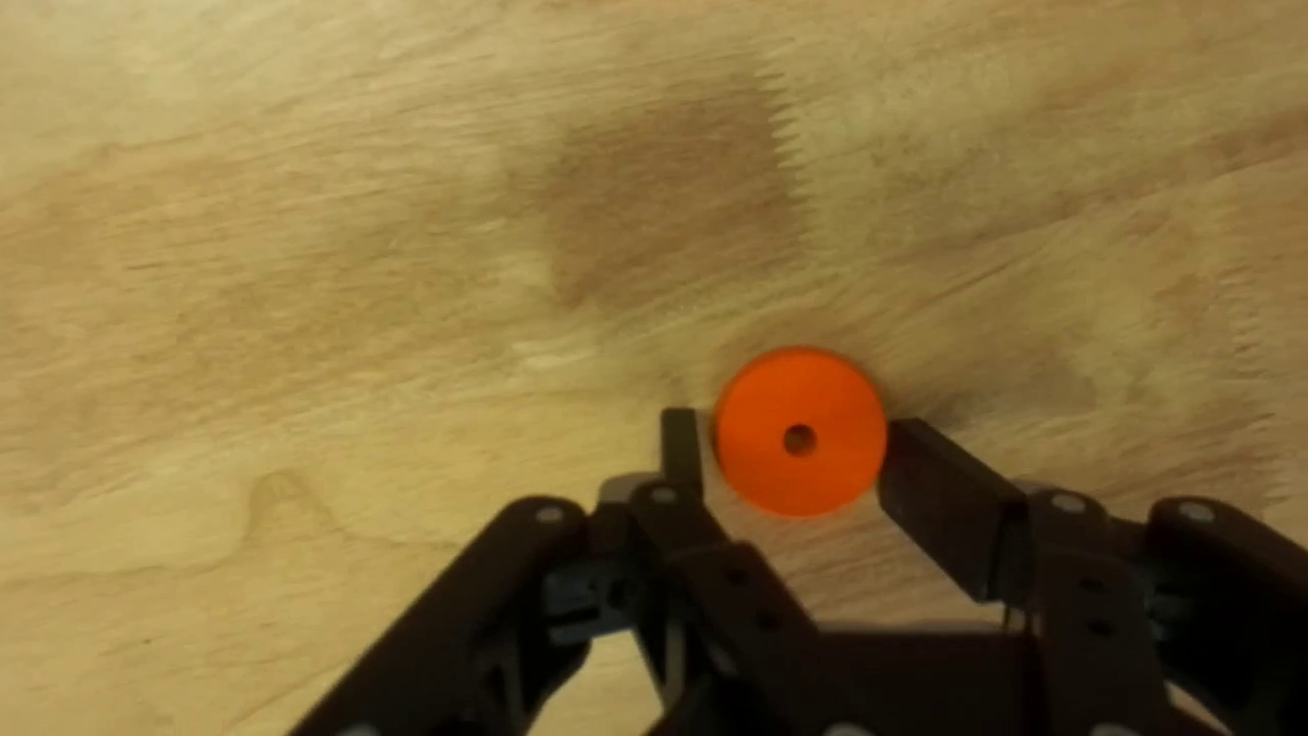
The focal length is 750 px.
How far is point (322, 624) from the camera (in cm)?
18.4
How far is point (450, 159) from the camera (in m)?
0.163
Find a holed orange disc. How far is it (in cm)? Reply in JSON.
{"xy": [801, 415], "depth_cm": 15.8}
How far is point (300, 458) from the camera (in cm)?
17.7
